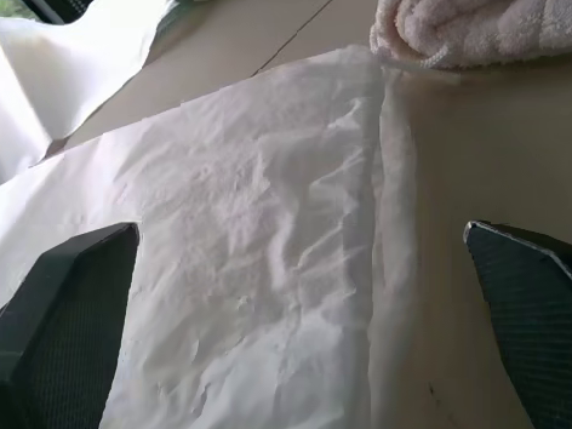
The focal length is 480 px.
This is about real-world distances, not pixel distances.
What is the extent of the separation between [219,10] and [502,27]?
245 mm

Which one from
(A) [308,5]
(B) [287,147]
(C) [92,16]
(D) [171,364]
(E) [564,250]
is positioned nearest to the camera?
(E) [564,250]

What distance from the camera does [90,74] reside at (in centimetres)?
37.4

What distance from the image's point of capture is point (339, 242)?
114mm

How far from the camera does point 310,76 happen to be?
0.548 ft

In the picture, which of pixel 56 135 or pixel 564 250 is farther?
pixel 56 135

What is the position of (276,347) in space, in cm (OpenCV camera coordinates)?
(-0.2, 2.6, 9.6)

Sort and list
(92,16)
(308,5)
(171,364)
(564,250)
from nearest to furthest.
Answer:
(564,250) < (171,364) < (308,5) < (92,16)

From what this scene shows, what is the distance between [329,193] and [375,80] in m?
0.049

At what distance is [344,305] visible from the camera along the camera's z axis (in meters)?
0.099

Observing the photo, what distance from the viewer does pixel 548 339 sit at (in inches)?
2.96

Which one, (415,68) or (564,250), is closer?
(564,250)

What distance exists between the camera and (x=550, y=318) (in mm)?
74

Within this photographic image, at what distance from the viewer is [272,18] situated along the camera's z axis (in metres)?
0.294

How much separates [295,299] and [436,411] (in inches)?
1.51

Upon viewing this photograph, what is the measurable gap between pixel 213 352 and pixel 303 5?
237mm

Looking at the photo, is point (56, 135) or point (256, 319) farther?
point (56, 135)

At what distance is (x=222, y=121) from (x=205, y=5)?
0.244 meters

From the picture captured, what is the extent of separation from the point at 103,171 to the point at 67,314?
0.131 metres

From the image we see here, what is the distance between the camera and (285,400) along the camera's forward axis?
84 millimetres

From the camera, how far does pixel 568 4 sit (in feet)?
0.464

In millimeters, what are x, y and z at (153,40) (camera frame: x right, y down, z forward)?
(-107, -141, 380)

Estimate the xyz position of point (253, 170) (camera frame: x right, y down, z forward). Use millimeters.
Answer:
(-10, -13, 146)
